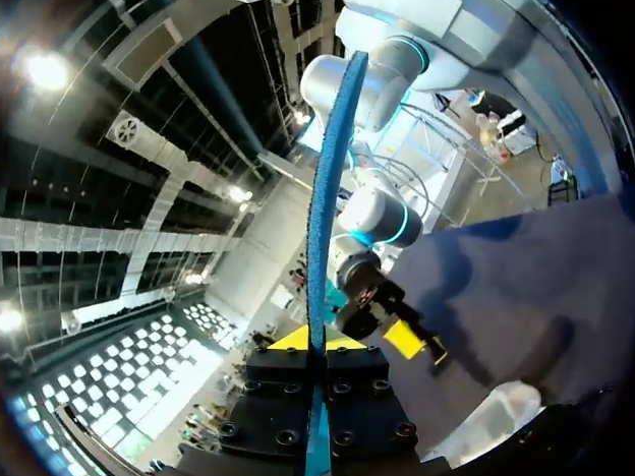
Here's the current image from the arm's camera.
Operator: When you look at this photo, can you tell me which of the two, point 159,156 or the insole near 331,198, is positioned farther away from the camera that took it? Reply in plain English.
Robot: Checking point 159,156 against the insole near 331,198, the farther from the camera turns out to be point 159,156.
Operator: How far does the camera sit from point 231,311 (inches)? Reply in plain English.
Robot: Relative to the camera, point 231,311 sits at a depth of 322 inches.
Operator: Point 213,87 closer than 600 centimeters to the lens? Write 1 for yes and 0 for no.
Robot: 1
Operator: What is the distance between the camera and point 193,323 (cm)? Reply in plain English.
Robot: The distance between the lens and point 193,323 is 705 centimeters.
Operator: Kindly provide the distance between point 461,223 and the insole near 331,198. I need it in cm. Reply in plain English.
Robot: The estimated distance from the insole near 331,198 to point 461,223 is 239 centimeters.
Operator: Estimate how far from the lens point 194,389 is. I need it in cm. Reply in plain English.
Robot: The distance between the lens and point 194,389 is 505 centimeters.
